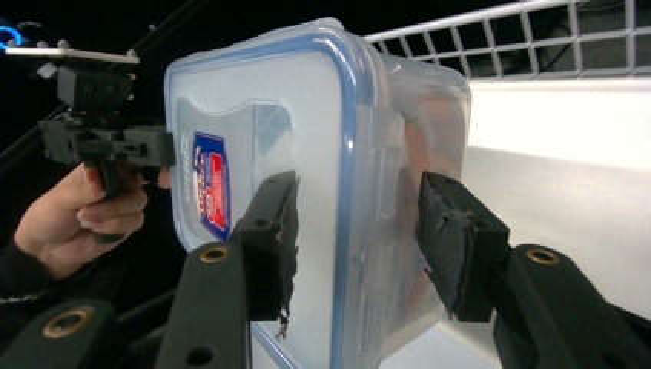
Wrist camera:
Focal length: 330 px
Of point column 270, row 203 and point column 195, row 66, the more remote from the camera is point column 195, row 66.
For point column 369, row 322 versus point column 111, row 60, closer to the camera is point column 369, row 322.
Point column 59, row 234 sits 29.8 centimeters from the camera.
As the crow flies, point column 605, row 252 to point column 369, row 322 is 32.5 centimeters.
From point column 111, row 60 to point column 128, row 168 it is 9.3 centimeters.
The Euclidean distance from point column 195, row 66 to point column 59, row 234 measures 22.8 centimeters.
